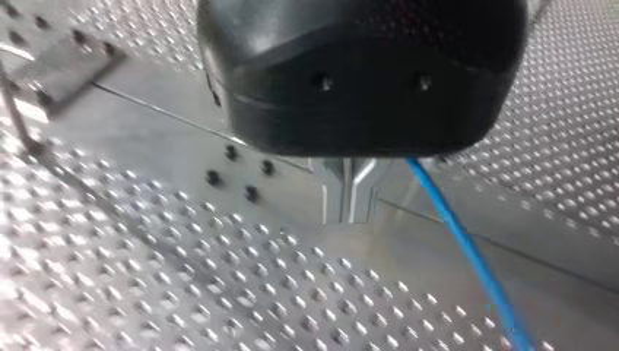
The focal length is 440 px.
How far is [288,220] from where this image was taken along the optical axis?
1.046 feet

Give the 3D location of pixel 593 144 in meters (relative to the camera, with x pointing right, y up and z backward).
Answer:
(0.288, 0.047, -0.459)

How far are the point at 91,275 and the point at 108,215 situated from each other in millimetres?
44

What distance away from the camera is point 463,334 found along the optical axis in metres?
0.289

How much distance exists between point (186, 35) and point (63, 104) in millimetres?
141

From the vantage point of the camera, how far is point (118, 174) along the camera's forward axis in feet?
1.026

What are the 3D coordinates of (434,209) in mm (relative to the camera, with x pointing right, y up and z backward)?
(96, -17, -357)

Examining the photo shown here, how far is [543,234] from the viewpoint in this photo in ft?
1.189

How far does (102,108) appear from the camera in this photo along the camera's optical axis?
35.0 cm

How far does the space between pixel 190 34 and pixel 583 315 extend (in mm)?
414

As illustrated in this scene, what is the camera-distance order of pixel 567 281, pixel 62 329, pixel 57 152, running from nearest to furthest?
pixel 62 329, pixel 57 152, pixel 567 281

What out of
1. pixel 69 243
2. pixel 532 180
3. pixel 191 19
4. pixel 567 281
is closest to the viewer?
pixel 69 243

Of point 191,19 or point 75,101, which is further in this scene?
point 191,19

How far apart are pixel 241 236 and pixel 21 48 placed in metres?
0.255

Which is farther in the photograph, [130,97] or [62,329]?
[130,97]

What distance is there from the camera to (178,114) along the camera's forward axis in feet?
1.200

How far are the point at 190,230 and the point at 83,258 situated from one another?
0.212ft

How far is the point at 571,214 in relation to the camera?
38.4cm

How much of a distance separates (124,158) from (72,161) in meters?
0.034

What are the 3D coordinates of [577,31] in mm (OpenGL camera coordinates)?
(373, 224, -630)

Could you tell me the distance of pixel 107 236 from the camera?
280mm

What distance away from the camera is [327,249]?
310mm

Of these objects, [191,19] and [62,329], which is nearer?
[62,329]
